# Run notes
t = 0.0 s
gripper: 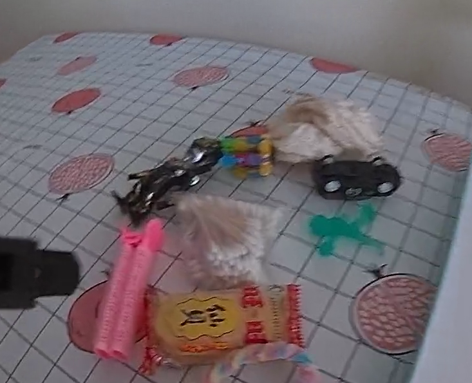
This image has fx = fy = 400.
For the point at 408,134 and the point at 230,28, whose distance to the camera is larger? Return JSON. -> {"result": "point at 230,28"}
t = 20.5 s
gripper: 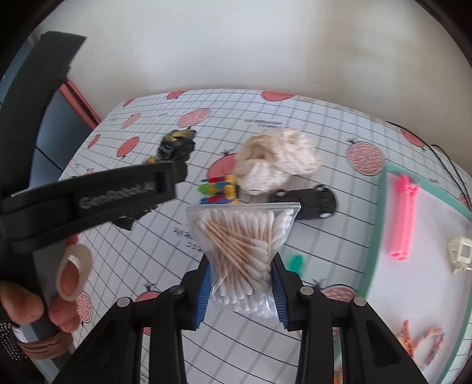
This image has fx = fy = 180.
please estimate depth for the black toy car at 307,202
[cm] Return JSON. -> {"result_cm": 18}
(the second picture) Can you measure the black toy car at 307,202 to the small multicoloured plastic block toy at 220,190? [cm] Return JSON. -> {"result_cm": 10}
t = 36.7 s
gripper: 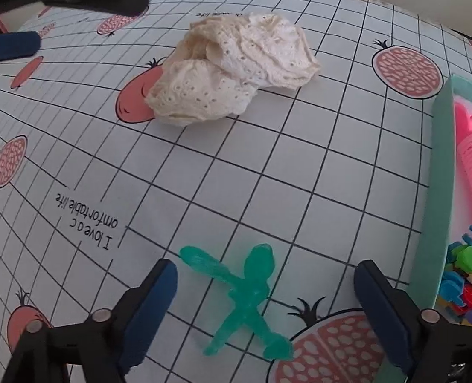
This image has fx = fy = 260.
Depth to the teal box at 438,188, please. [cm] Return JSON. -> {"result_cm": 11}
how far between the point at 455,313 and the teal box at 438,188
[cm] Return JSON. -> {"result_cm": 7}
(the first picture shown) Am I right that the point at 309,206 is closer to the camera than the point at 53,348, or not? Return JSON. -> {"result": false}
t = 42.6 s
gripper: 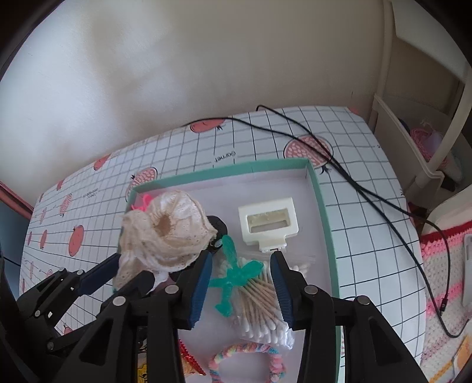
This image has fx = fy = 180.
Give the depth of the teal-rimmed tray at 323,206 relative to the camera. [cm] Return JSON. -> {"result_cm": 16}
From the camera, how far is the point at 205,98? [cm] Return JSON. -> {"result_cm": 32}
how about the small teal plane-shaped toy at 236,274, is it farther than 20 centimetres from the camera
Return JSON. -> {"result": false}
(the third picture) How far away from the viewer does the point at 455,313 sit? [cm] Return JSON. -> {"result_cm": 9}
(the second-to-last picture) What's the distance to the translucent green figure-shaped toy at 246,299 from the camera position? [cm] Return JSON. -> {"result_cm": 12}
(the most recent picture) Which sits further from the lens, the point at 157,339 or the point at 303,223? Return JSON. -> {"result": "point at 303,223"}
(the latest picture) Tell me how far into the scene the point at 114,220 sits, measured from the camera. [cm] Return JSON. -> {"result_cm": 25}
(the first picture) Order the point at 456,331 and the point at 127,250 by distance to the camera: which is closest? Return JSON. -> {"result": "point at 456,331"}
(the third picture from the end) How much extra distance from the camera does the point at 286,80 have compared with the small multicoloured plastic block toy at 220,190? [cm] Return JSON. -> {"result_cm": 13}
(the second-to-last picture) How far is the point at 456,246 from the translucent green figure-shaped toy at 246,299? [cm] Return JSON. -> {"result_cm": 11}
